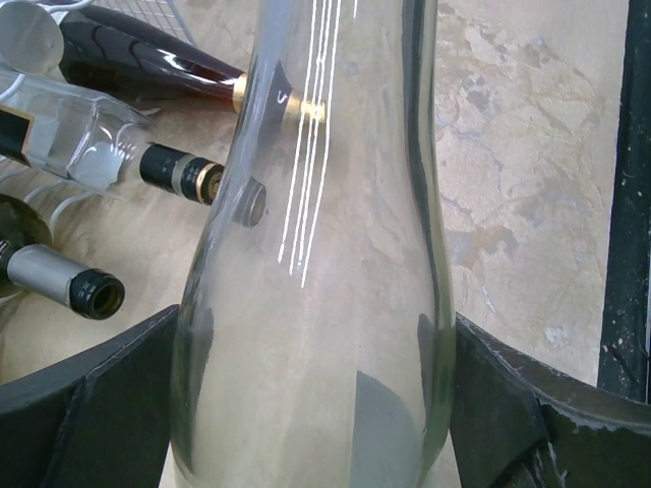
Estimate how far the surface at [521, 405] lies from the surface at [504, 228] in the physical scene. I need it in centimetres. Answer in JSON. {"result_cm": 22}
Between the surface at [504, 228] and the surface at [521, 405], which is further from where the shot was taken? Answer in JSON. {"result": "surface at [504, 228]"}
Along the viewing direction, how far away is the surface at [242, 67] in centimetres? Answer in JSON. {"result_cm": 40}
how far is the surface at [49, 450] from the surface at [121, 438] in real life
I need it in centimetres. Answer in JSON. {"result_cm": 3}
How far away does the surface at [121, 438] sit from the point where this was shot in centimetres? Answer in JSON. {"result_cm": 10}
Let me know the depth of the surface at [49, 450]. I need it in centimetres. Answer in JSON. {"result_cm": 7}
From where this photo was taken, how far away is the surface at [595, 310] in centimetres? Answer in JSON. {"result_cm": 24}
